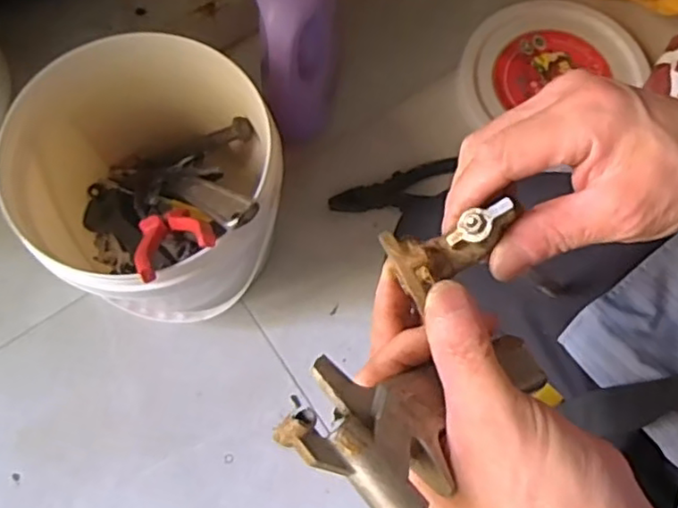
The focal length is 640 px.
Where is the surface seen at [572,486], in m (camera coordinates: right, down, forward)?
(0.089, 0.089, 0.247)

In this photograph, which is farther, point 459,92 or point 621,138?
point 459,92

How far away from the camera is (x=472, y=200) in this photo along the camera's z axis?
0.283 meters

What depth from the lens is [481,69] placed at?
30.89 inches

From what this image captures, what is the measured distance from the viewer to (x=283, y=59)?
63.1cm

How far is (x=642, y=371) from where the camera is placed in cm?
42.9

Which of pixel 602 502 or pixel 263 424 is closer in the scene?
pixel 602 502

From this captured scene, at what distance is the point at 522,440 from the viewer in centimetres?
24.8

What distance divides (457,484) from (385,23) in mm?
684

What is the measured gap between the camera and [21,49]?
0.721 metres

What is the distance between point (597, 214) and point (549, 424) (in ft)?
0.297

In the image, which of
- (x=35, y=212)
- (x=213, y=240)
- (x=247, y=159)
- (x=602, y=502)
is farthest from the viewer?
(x=247, y=159)

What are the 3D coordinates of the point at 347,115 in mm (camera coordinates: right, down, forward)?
(10, -162, 749)

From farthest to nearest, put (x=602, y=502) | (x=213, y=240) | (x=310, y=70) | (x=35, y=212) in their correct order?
(x=310, y=70) → (x=35, y=212) → (x=213, y=240) → (x=602, y=502)

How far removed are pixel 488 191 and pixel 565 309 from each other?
231 mm

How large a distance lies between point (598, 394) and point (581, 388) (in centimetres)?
2.1

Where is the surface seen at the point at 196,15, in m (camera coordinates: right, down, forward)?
(-0.161, -0.269, 0.721)

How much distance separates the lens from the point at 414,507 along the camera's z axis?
23.9 centimetres

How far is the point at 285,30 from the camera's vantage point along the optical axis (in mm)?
607

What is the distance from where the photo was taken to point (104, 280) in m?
0.511

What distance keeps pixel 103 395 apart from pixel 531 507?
546mm

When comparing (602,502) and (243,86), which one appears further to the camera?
(243,86)

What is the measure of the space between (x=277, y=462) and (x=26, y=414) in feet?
0.872
